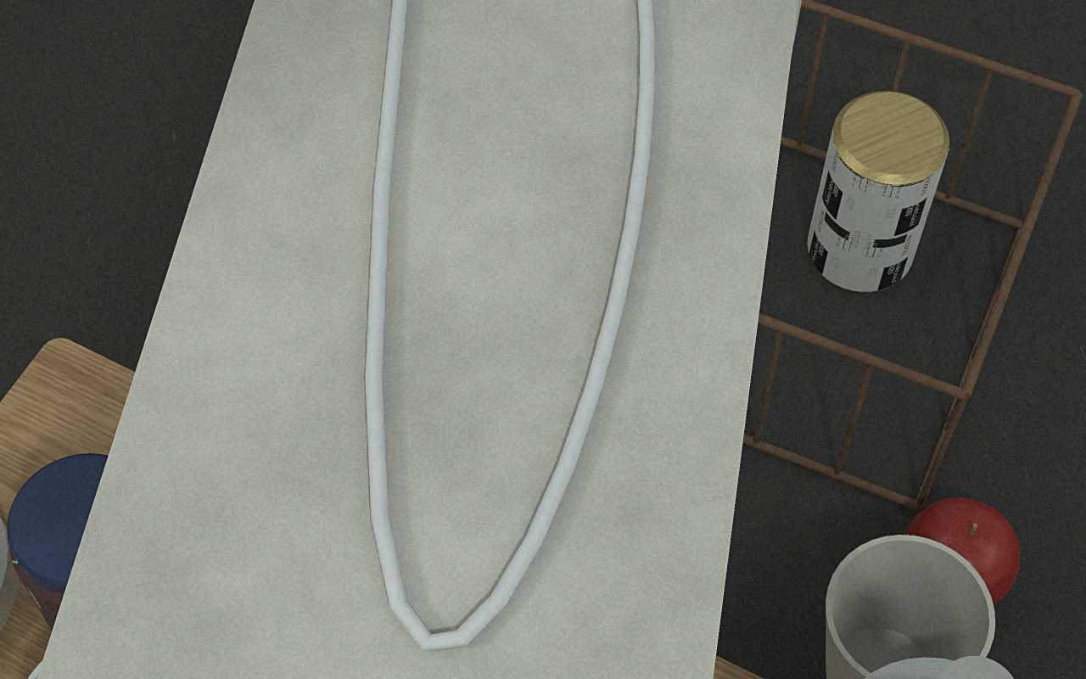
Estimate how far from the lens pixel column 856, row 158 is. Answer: 103.2 centimetres
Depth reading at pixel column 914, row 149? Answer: 103.5 centimetres
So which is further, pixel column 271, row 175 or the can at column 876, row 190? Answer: the can at column 876, row 190
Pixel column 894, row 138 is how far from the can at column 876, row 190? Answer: 3.2 centimetres
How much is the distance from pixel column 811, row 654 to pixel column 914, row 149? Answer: 28.8 centimetres
